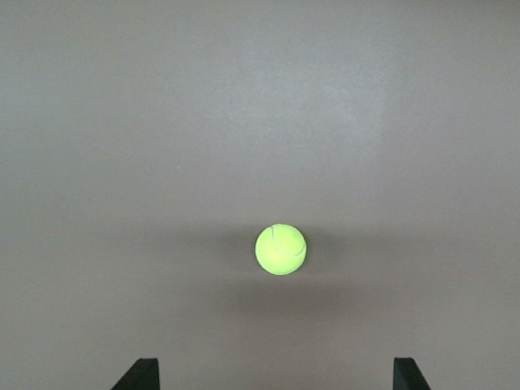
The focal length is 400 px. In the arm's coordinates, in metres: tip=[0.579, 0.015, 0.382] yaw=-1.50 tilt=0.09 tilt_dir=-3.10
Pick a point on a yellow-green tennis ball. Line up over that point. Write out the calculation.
Yellow-green tennis ball: at (280, 242)
Spot straight below the gripper: (295, 212)
Error right in the image ~ -0.017 m
Error up in the image ~ -0.021 m
Image right, in the arm's axes = (cos(yaw), sin(yaw)) = (cos(-1.50), sin(-1.50)) = (0.071, -0.997)
Image up, in the arm's axes = (-sin(yaw), cos(yaw)) = (0.997, 0.071)
Move = error right * image right + error up * image up = -0.017 * (0.071, -0.997) + (-0.021) * (0.997, 0.071) = (-0.022, 0.015) m
Target = tip + move = (0.579, 0.015) + (-0.022, 0.015) = (0.557, 0.030) m
Length of the move = sqrt((-0.022)**2 + 0.015**2) = 0.027 m
Lined up to begin with (within 0.02 m)? 0.027 >= 0.02, so no
